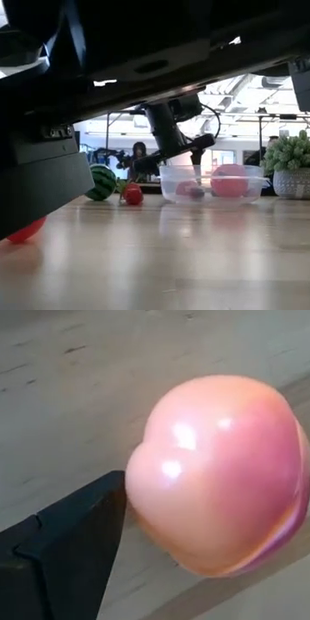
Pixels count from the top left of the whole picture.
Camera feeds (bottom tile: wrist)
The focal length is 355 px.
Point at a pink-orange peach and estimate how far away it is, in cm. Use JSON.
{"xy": [217, 464], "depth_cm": 9.2}
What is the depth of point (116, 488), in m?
0.09
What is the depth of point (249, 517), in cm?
9.6
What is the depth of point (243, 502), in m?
0.09
